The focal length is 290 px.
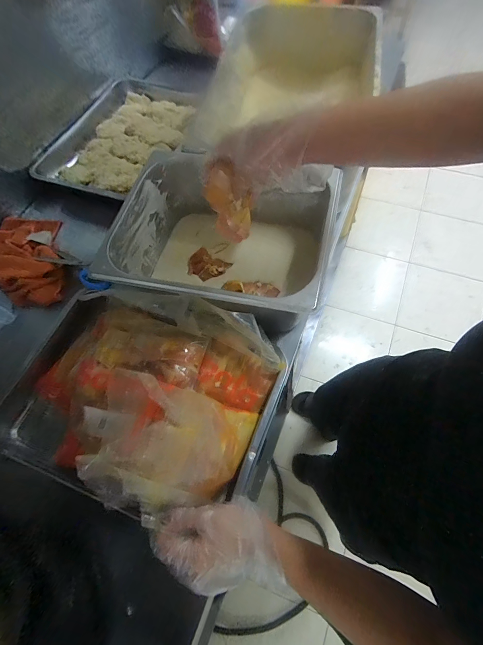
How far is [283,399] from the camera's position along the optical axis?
1075 mm

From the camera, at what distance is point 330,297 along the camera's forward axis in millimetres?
1375

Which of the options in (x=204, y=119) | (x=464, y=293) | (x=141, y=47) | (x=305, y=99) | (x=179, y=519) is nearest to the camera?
(x=179, y=519)

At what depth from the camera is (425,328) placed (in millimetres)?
1289

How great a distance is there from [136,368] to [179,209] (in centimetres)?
31.4

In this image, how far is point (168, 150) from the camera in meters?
0.692

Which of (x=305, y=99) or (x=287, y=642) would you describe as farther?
(x=287, y=642)

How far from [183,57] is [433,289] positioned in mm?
1346

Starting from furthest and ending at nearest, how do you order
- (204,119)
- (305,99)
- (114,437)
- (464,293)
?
(464,293)
(305,99)
(204,119)
(114,437)

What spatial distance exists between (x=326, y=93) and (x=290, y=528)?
1.319 meters

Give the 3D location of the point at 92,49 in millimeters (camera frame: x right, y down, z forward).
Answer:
(-348, -645, 781)

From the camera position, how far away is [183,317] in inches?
18.26

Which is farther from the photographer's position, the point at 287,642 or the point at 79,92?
the point at 287,642

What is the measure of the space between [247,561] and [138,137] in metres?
0.828

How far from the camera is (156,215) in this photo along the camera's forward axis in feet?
1.749

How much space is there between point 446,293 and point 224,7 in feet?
4.512

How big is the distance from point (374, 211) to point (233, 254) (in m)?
1.313

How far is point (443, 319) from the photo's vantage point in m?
1.295

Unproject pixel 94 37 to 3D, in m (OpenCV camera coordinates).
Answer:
(-0.346, -0.674, 0.784)

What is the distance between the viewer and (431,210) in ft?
4.901

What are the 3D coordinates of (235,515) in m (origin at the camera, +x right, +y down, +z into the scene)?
(-0.006, 0.226, 0.323)

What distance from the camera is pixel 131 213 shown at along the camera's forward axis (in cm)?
50.2

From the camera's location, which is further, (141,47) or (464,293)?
(464,293)
